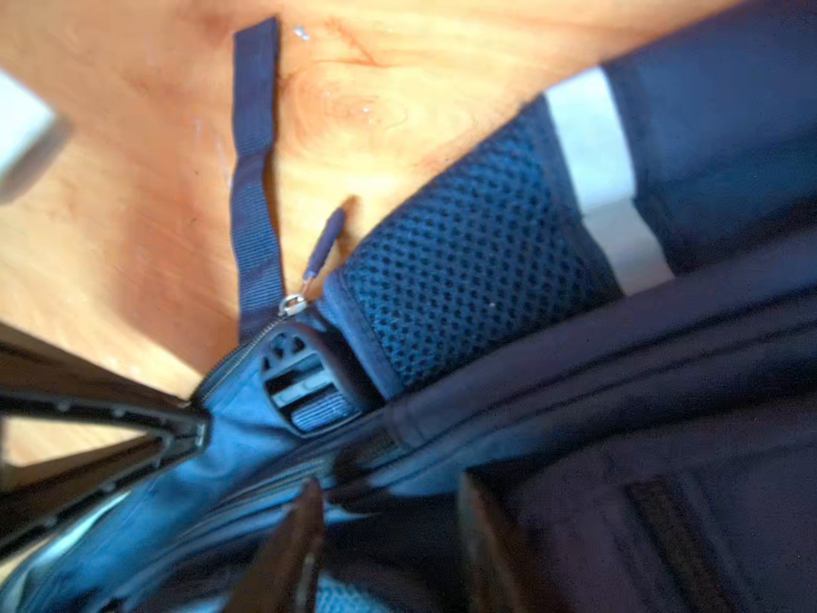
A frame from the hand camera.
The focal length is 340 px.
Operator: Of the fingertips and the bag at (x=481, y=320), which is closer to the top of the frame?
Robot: The bag at (x=481, y=320) is closer to the top edge than the fingertips.
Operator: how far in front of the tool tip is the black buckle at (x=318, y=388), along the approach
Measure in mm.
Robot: I'd say 26 millimetres.
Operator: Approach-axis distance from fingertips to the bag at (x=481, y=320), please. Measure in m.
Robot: Looks like 0.019 metres.
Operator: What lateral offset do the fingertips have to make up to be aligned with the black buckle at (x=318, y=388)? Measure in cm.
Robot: Best guess: 2.3 centimetres left.
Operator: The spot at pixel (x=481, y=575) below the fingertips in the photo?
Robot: Yes.
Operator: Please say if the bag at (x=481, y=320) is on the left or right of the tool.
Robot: Hmm, right.
